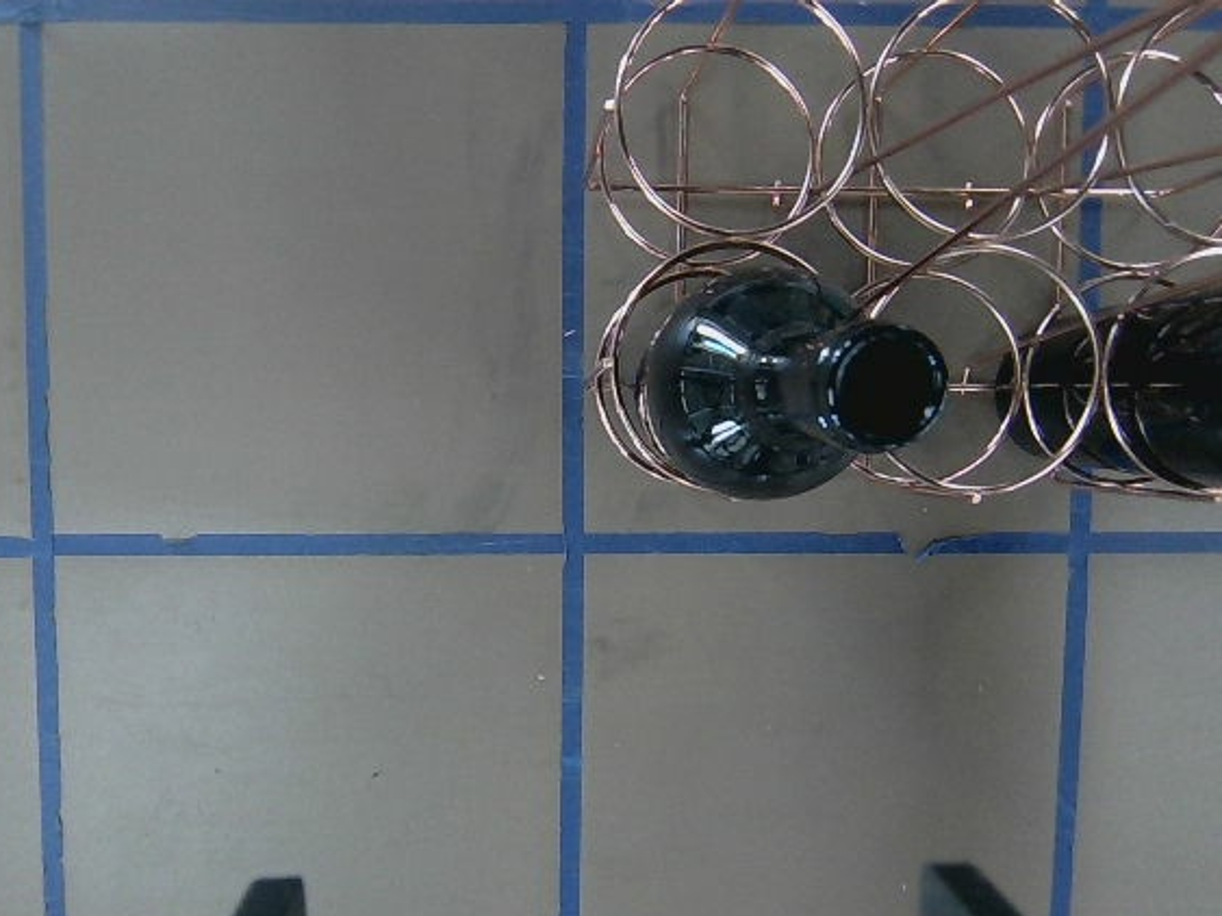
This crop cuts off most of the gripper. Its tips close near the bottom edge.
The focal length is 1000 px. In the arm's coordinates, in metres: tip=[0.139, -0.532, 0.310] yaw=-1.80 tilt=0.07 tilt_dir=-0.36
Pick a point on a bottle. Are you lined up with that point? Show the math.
Bottle: at (771, 385)
Spot straight below the gripper: (554, 631)
Error right in the image ≈ 0.053 m
Error up in the image ≈ 0.091 m
Image right, in the arm's axes = (cos(yaw), sin(yaw)) = (cos(-1.80), sin(-1.80)) = (-0.227, -0.974)
Image up, in the arm's axes = (-sin(yaw), cos(yaw)) = (0.974, -0.227)
Move = error right · image right + error up · image up = 0.053 · (-0.227, -0.974) + 0.091 · (0.974, -0.227) = (0.077, -0.072) m
Target = tip + move = (0.139, -0.532) + (0.077, -0.072) = (0.216, -0.604) m
Length of the move = √(0.077² + (-0.072)²) = 0.105 m
Lined up (within 0.02 m)? 0.105 ≥ 0.02, so no
